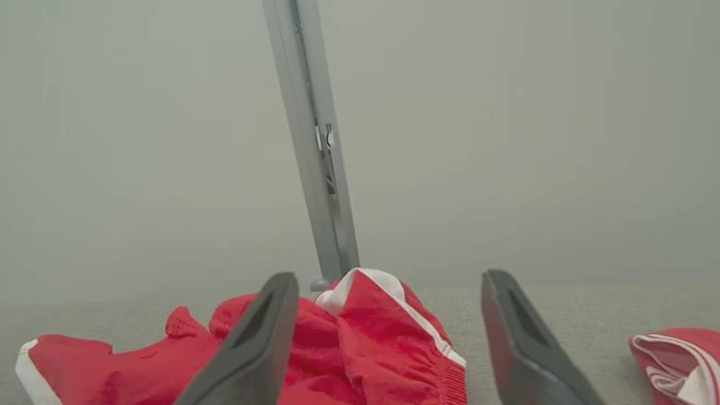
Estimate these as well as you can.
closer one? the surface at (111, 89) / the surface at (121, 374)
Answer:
surface at (121, 374)
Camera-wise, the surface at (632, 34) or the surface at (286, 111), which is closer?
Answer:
surface at (632, 34)
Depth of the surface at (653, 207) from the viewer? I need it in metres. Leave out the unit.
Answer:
0.612
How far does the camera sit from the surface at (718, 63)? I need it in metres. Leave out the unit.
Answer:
0.533
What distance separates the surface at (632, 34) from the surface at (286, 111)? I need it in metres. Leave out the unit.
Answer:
0.485
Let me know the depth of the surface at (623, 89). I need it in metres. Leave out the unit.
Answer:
0.575
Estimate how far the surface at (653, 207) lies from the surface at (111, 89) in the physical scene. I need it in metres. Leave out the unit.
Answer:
0.848
